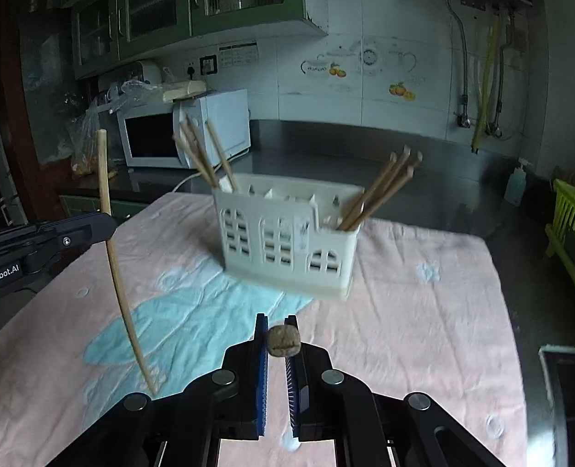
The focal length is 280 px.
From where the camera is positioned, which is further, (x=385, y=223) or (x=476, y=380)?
(x=385, y=223)

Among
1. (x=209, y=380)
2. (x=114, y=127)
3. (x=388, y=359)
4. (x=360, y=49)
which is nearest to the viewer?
(x=209, y=380)

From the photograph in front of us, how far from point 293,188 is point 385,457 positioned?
1.181 feet

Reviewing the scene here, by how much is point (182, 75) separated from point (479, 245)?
1.30 meters

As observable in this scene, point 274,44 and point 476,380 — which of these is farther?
point 274,44

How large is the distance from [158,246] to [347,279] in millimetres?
356

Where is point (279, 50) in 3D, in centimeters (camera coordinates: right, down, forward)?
(-2.2, -71.8, 94.0)

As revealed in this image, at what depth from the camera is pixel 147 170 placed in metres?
0.97

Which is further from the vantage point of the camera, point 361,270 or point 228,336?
point 361,270

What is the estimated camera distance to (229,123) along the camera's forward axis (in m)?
0.94

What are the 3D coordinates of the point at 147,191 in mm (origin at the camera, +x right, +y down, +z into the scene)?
(-432, -135, 800)

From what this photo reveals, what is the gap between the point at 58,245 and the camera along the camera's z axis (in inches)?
4.98

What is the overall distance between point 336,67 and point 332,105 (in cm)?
15.3

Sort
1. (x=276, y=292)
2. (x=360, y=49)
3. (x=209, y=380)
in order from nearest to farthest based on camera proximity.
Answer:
(x=209, y=380), (x=276, y=292), (x=360, y=49)

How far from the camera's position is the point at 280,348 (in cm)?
8.8

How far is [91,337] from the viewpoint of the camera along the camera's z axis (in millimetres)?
309

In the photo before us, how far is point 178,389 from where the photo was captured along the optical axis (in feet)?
0.86

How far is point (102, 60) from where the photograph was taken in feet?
2.70

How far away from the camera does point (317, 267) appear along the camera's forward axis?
365 millimetres

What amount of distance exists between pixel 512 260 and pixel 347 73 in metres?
0.83

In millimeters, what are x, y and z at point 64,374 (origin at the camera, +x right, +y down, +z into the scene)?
(-293, 181, 249)

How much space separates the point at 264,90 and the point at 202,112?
1.231ft

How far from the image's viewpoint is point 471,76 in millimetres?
738
